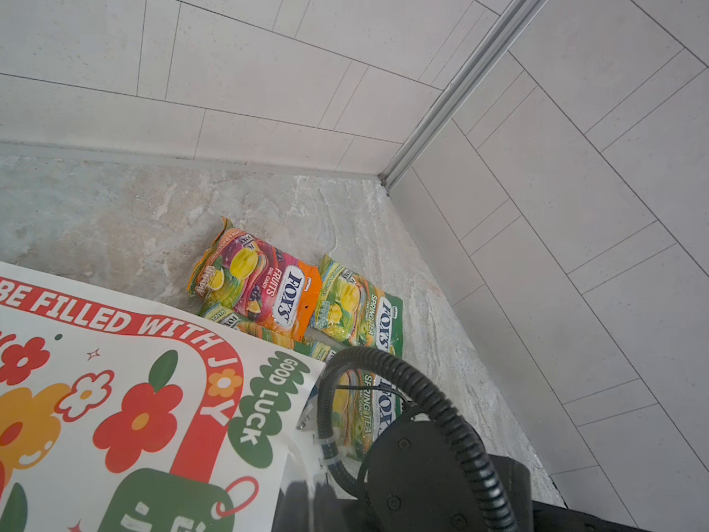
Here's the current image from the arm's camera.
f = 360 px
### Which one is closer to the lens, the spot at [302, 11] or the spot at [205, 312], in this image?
the spot at [205, 312]

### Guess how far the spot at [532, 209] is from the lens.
0.674 meters

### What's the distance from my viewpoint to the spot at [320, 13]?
0.507 meters

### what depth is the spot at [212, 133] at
0.562 meters

